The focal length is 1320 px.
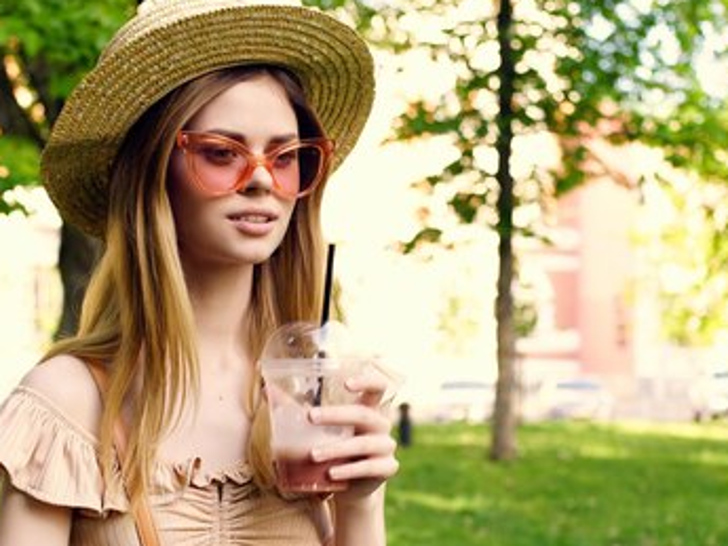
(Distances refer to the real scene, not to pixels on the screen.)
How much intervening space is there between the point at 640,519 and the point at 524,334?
60.6 feet

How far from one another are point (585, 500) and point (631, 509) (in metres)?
0.65

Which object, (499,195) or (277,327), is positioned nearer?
(277,327)

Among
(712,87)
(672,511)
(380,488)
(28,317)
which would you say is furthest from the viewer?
(28,317)

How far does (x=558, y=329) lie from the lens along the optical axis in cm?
5097

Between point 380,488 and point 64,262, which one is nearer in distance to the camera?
point 380,488

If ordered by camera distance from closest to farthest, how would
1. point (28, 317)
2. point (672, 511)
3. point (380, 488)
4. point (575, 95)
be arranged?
point (380, 488), point (672, 511), point (575, 95), point (28, 317)

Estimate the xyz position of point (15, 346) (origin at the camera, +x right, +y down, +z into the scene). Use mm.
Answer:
(-10717, 2271, 40501)

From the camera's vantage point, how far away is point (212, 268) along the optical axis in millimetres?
2060

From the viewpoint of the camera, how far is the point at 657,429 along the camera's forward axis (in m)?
24.2

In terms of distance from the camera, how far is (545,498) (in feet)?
42.1

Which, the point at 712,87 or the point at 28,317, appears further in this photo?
the point at 28,317

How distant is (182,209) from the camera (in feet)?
6.48

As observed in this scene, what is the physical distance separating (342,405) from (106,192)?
622 mm

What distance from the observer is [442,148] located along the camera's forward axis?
16189 millimetres

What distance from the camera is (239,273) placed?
208 cm

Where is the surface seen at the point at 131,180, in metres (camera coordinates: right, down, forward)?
(-0.35, -0.14, 2.00)

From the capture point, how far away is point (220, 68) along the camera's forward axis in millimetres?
1985

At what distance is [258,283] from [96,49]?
16.7 ft

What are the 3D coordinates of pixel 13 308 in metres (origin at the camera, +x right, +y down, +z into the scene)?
(-10.68, 1.09, 40.17)

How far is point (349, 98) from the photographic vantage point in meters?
2.23

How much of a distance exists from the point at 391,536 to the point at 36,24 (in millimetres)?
5508

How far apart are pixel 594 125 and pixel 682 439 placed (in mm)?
7741
